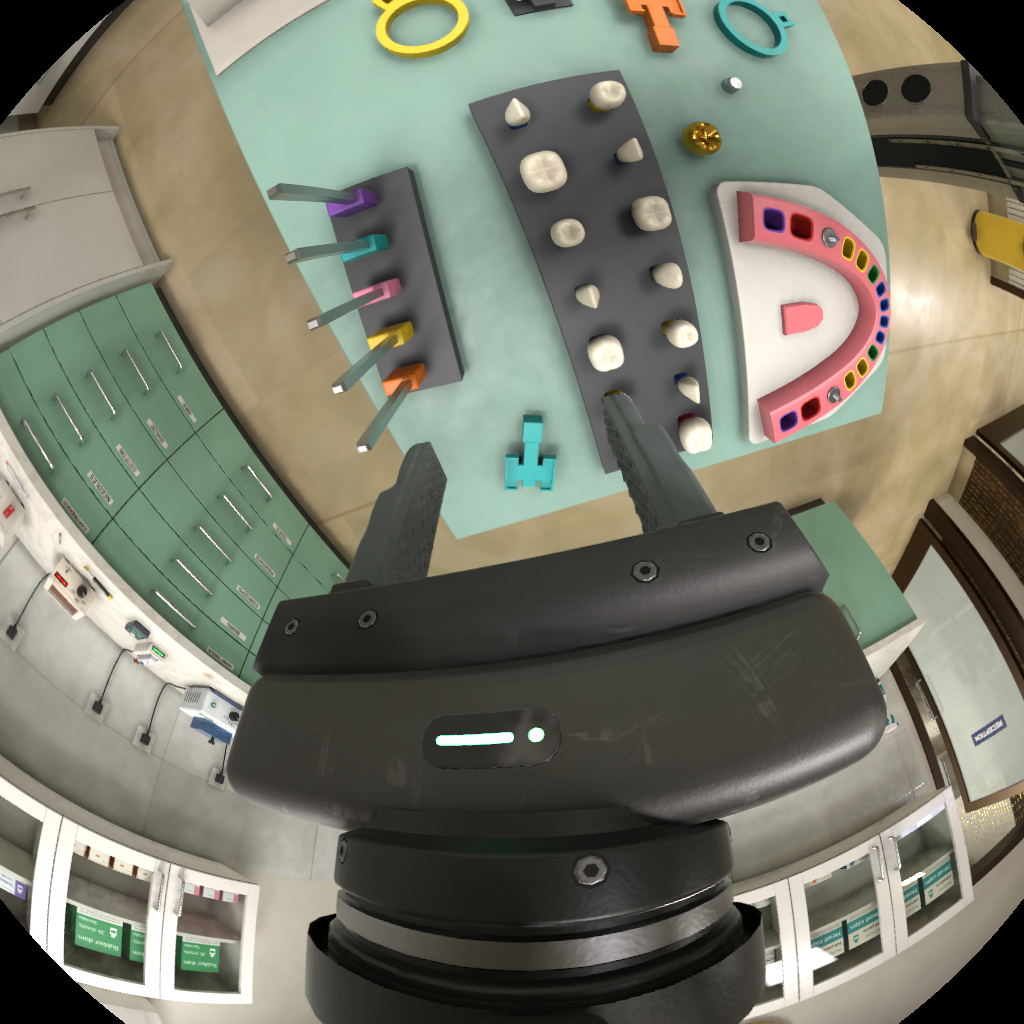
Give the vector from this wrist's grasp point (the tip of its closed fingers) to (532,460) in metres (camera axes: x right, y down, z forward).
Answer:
(0.017, -0.021, 0.223)

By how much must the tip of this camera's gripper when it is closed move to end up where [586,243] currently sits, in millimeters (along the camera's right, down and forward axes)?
(54, -177, 93)

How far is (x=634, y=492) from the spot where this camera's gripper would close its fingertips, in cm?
5.8

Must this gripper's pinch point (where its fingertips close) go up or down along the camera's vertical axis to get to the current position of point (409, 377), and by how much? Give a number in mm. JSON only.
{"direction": "up", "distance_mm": 75}

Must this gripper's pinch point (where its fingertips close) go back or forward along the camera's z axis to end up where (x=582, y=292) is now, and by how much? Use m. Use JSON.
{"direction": "forward", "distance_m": 0.094}

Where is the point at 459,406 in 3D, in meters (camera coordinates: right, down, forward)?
(-0.050, -0.100, 0.354)

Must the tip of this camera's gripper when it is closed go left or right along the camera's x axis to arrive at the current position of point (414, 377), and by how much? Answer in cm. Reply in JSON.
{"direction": "left", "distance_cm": 7.8}

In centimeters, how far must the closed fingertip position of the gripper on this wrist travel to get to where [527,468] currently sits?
22.9

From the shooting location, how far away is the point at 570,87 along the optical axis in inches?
6.16

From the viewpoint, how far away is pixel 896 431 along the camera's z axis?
123.8 centimetres

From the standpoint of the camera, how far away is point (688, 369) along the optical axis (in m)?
0.308

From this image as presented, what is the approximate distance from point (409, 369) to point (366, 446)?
0.384 ft

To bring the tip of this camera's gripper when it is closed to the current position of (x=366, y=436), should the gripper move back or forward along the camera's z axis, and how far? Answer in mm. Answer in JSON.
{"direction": "forward", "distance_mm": 62}

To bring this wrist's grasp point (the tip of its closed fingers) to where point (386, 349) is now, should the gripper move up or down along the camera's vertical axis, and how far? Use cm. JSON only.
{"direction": "up", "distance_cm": 8.2}

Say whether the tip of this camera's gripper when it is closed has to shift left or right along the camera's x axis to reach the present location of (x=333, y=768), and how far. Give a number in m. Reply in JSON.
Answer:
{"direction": "left", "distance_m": 0.030}

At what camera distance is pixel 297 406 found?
1225 millimetres

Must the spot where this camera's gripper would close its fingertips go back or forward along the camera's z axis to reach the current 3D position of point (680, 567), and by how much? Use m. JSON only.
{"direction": "back", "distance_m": 0.093}

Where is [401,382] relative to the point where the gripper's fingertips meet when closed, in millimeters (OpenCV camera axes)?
(-89, -72, 130)
